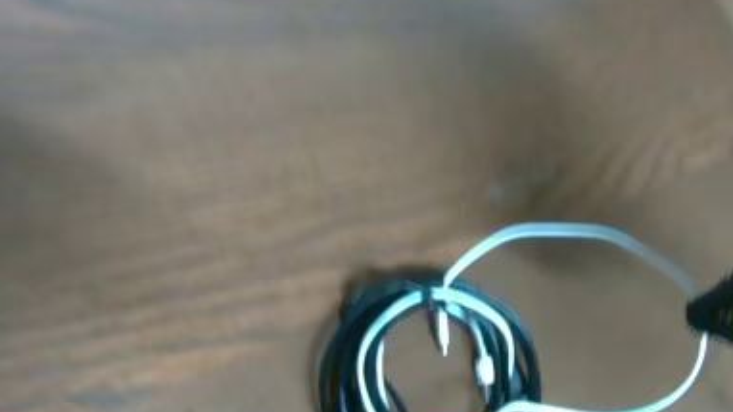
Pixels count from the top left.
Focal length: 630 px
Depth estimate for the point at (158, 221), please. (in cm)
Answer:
I'd estimate 35.4 centimetres.
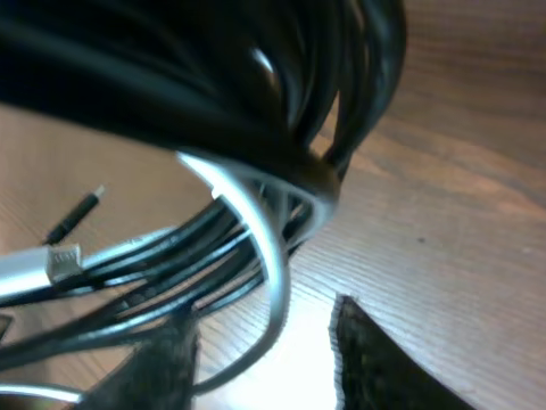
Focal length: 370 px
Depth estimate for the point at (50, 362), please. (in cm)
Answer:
I'd estimate 38.7 centimetres.
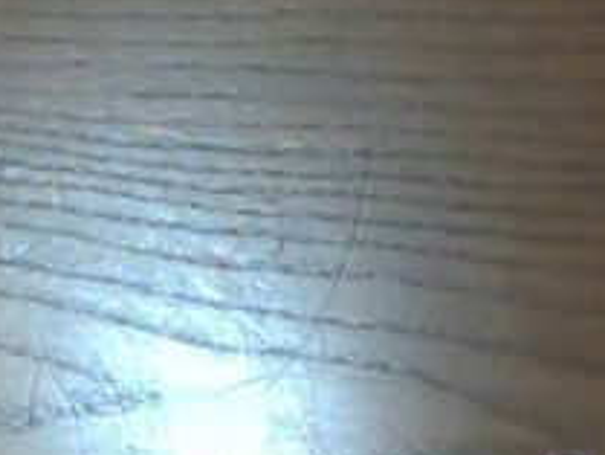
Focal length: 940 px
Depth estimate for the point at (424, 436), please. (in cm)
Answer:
I'd estimate 22.0 centimetres.
